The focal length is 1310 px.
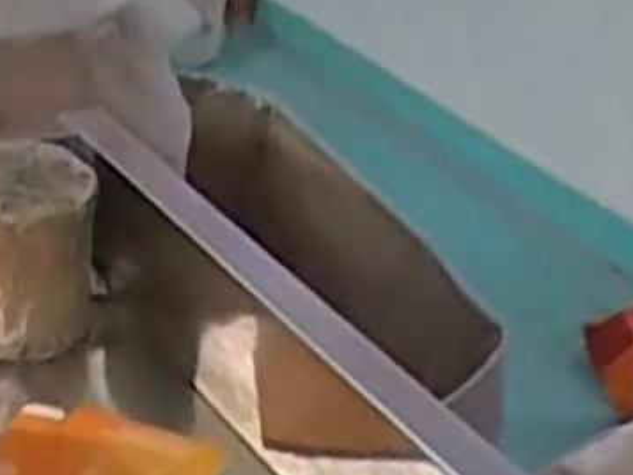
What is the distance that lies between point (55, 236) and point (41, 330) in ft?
0.26

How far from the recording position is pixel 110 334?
2.950 ft

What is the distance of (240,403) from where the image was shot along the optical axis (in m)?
0.77

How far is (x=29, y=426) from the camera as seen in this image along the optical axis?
75.2 centimetres

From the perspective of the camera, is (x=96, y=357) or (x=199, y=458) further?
(x=96, y=357)

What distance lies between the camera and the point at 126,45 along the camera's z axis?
3.179 feet

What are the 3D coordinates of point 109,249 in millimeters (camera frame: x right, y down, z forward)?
(-135, 7, 848)

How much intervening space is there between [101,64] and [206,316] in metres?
0.22

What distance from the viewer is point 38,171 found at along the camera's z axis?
775 mm

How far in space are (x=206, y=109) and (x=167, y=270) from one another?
778mm

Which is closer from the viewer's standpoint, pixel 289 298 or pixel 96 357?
pixel 289 298

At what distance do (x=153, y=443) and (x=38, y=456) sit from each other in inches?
2.68

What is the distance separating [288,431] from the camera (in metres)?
0.77

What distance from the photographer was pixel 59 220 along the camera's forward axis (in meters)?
0.76

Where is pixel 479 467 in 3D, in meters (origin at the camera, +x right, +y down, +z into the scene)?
(0.072, 0.103, 0.592)

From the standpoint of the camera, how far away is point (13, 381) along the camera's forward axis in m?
0.80

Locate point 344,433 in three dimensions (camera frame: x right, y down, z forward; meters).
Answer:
(0.016, 0.114, 0.763)

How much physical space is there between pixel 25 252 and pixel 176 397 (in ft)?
0.68

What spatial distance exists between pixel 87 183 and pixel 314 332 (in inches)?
7.20

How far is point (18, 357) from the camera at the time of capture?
0.81 m
